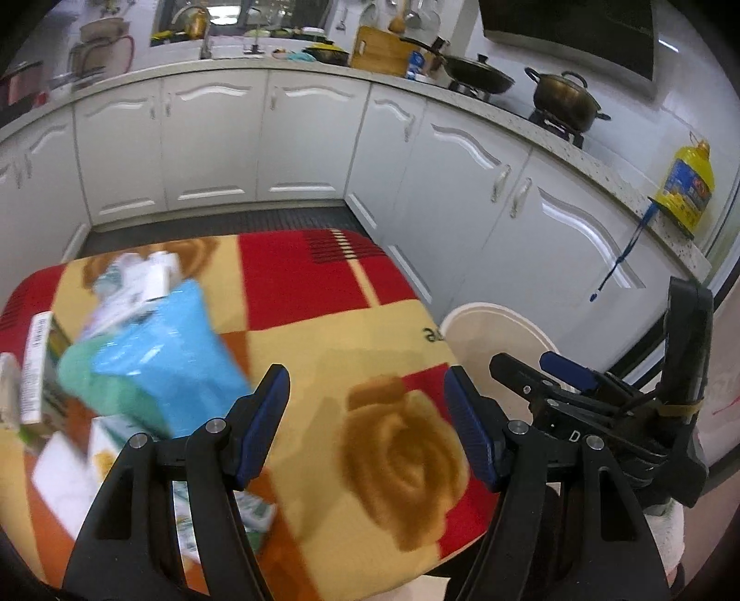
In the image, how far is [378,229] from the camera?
1.184 m

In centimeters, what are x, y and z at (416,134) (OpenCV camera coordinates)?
(17.1, -58.0, 84.9)

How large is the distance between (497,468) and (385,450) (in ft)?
0.482

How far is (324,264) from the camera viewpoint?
0.324m

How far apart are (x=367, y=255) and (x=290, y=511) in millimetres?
291

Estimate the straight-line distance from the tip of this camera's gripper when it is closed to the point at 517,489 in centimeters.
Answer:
8.9

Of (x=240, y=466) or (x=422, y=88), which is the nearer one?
(x=240, y=466)

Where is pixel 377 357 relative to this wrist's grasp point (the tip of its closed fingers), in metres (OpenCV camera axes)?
(0.010, 0.014, 0.121)

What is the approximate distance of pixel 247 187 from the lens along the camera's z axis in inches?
47.10

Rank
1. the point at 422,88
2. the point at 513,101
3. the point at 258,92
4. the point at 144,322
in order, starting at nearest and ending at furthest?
the point at 144,322 → the point at 422,88 → the point at 258,92 → the point at 513,101

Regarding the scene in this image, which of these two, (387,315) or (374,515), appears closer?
(374,515)

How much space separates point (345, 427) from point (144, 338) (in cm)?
15.2

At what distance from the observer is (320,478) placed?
16.7 cm

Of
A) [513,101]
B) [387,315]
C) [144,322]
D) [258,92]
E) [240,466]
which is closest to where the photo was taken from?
[240,466]

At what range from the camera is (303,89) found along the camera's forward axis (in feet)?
3.087

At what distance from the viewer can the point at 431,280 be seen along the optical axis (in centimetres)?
92.5

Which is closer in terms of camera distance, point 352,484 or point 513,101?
point 352,484

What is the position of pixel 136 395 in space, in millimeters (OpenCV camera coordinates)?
(-123, 50, 109)

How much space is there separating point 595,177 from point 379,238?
0.914 metres

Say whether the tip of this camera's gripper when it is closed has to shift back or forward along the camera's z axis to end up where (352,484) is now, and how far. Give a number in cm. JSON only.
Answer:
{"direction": "forward", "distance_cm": 3.8}

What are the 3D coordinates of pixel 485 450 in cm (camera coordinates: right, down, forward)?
(3.4, 4.3, 6.9)

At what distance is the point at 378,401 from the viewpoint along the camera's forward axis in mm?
221

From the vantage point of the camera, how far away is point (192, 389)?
0.442 feet

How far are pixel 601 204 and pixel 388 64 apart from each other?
4.364 feet

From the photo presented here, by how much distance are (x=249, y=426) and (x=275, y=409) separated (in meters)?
0.022

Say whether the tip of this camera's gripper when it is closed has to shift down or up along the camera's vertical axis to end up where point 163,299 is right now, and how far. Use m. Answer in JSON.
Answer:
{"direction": "up", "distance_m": 0.037}

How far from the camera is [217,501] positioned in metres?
0.046
